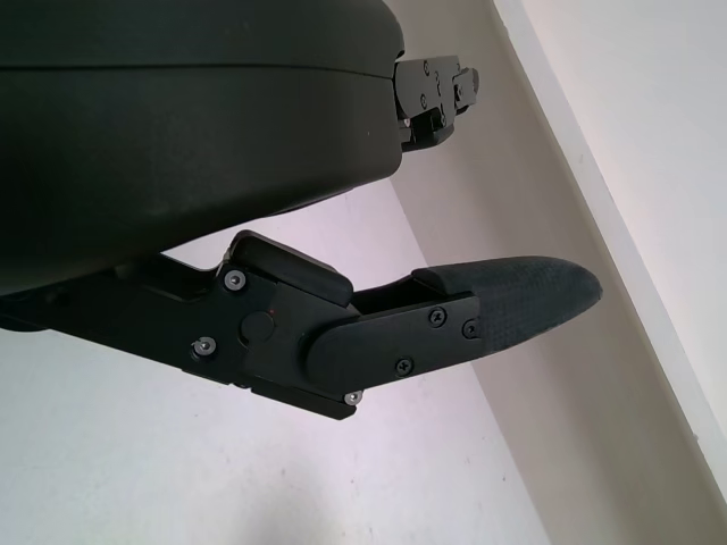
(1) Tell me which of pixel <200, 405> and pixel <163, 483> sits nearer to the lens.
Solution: pixel <163, 483>
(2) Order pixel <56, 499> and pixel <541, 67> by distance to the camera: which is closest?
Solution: pixel <56, 499>
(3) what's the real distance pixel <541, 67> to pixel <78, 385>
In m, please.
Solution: around 0.397 m
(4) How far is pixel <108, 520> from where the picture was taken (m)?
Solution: around 0.146 m
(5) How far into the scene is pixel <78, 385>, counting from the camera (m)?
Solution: around 0.154 m
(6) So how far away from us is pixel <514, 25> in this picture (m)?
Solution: around 0.373 m
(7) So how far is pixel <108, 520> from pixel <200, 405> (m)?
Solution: around 0.052 m
